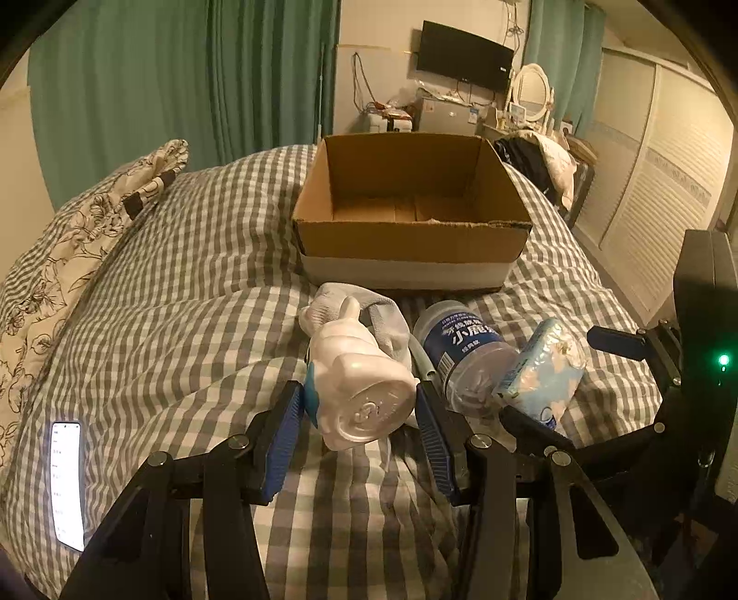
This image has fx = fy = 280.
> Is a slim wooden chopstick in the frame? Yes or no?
no
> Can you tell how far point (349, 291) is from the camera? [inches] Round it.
The z-distance from the camera to point (349, 291) is 8 inches.
